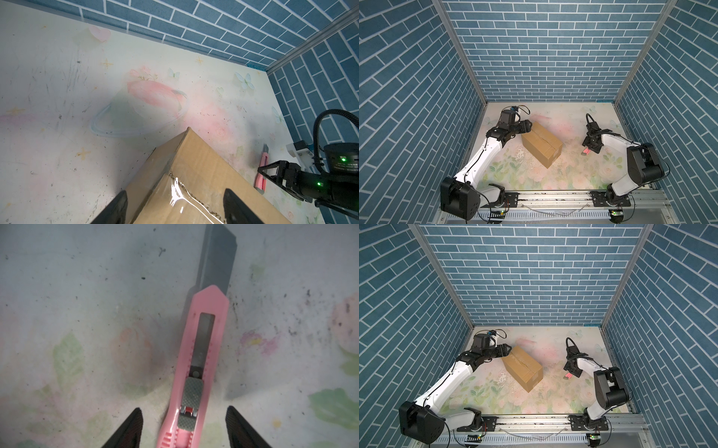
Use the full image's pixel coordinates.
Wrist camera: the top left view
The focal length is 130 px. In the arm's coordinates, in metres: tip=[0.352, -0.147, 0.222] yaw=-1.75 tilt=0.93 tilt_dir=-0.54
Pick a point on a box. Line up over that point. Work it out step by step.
Box: pixel (202, 166)
Where the gripper would land: (158, 191)
Error right in the picture ≈ 0.060 m
Error up in the picture ≈ 0.023 m
Picture right, in the arm's axes = (cos(yaw), sin(yaw)) = (cos(-1.75), sin(-1.75)) = (-0.178, -0.984)
Picture up, in the arm's axes = (-sin(yaw), cos(yaw)) = (0.984, -0.178)
Move = error right × picture right + error up × picture up = 0.060 × (-0.178, -0.984) + 0.023 × (0.984, -0.178) = (0.012, -0.063) m
New position = tip + move = (0.352, -0.147) + (0.012, -0.063) = (0.364, -0.210) m
Distance to move = √(0.012² + (-0.063)²) = 0.064 m
Lined up before the move (within 0.02 m)? 0.064 ≥ 0.02, so no
